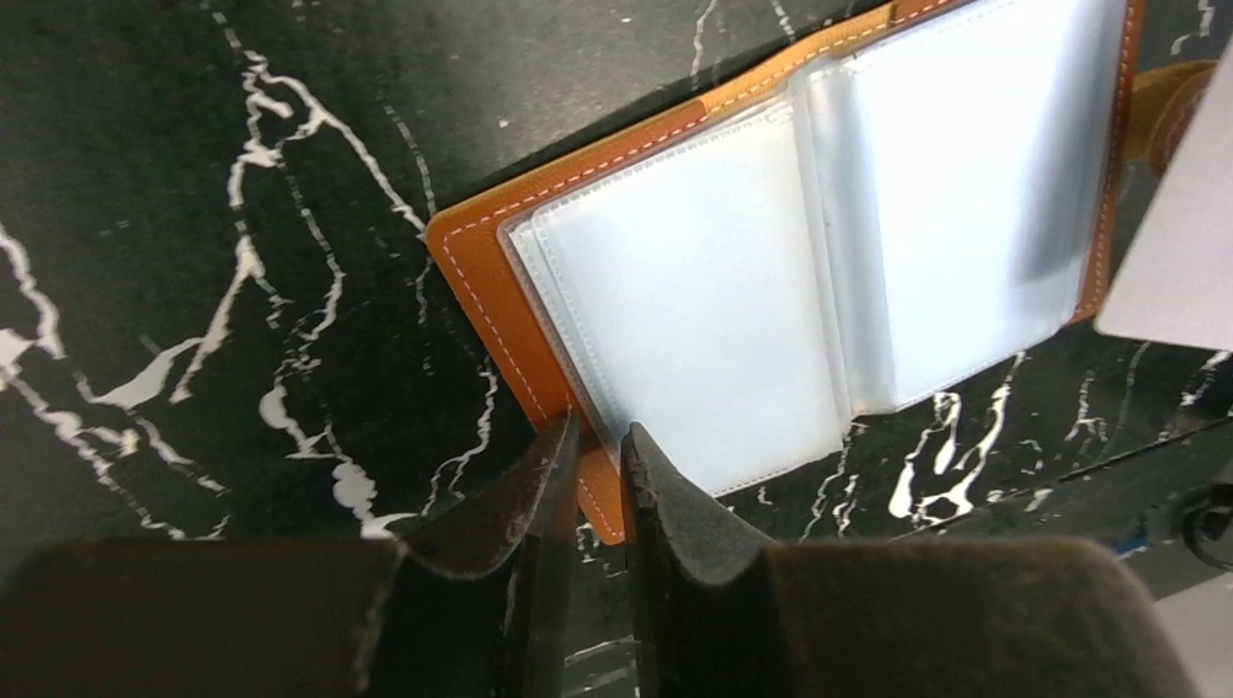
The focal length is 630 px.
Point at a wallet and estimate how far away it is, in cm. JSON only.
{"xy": [764, 268], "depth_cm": 14.0}
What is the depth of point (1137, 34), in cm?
13.6
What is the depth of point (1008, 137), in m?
0.138
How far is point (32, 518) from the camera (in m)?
0.123
